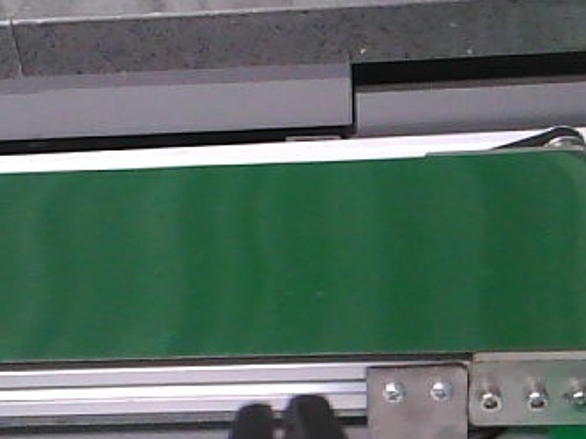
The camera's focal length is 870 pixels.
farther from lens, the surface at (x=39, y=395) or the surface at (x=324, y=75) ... surface at (x=324, y=75)
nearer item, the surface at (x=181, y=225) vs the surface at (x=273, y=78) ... surface at (x=181, y=225)
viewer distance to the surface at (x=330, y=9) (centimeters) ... 55.5
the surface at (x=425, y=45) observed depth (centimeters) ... 56.5
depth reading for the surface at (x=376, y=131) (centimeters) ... 61.7
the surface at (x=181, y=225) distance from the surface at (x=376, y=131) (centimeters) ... 27.3
